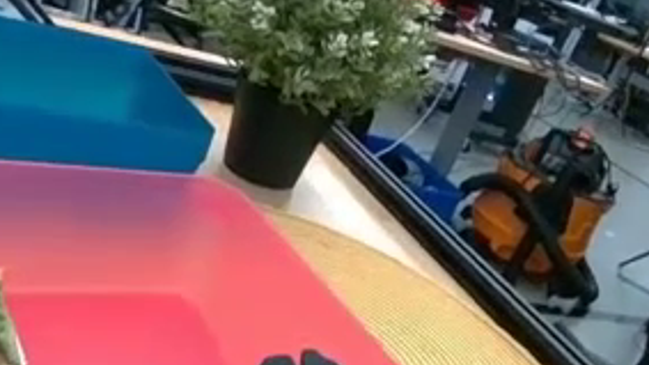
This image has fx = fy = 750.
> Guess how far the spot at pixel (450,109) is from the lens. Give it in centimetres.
354.7 centimetres
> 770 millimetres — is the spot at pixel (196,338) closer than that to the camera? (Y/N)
Y
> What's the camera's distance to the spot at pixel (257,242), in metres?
0.363 metres
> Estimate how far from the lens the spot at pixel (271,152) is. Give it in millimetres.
569 millimetres
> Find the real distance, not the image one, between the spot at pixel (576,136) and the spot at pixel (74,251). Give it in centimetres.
253.9 centimetres
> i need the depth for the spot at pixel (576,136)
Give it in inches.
106.1 inches
